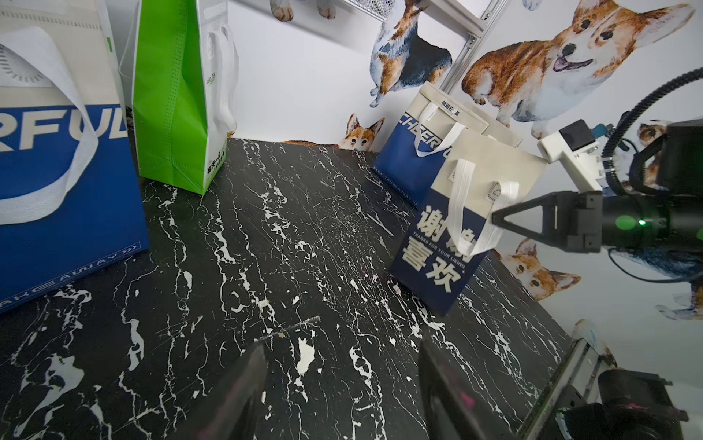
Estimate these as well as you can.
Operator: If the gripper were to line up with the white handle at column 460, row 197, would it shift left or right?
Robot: right
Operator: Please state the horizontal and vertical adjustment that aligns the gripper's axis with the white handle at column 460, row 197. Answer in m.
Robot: 0.18 meters right, 0.06 meters down
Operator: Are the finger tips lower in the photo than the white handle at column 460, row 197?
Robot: yes
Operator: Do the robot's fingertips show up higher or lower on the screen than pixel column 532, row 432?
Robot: higher
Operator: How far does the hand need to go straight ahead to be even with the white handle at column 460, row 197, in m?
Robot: 0.28 meters
